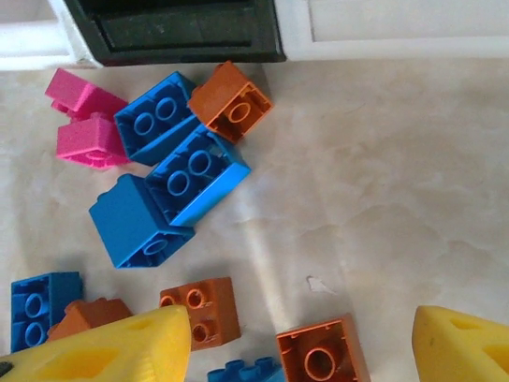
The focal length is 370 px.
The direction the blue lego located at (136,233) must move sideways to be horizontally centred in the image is right.
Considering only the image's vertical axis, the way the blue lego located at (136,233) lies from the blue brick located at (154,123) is down.
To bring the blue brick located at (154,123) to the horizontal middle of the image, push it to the right.
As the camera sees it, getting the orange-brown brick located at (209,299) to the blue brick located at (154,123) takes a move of 37 mm left, 90 mm up and 28 mm forward.
